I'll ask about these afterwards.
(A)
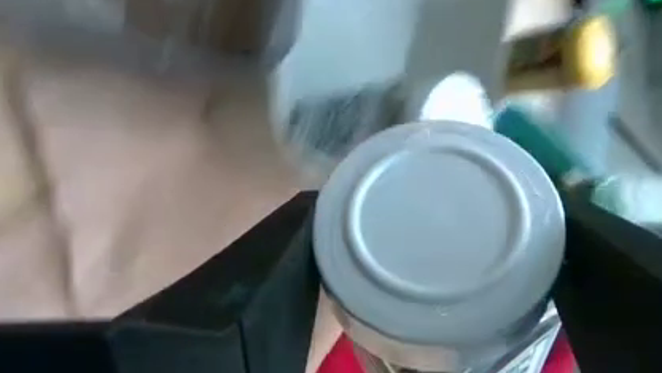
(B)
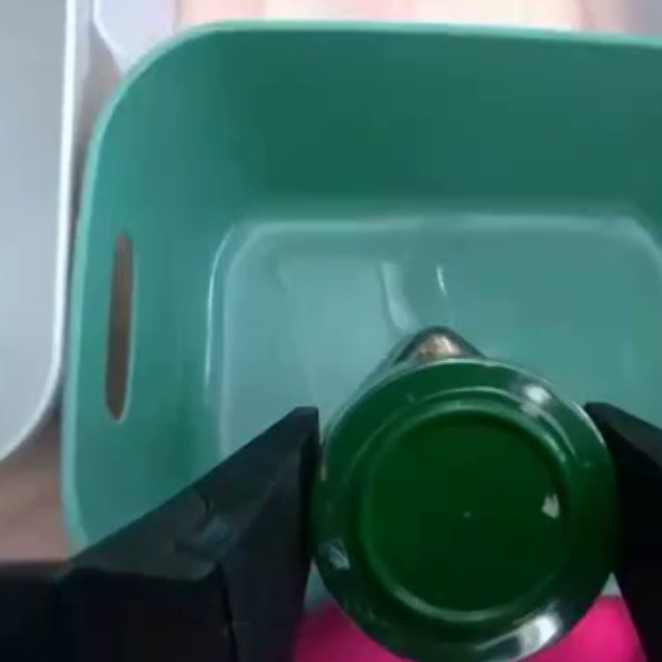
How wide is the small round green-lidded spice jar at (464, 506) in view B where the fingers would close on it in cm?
Roughly 4.5 centimeters.
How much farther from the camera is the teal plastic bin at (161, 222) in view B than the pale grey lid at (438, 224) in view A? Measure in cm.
8.9 centimeters.
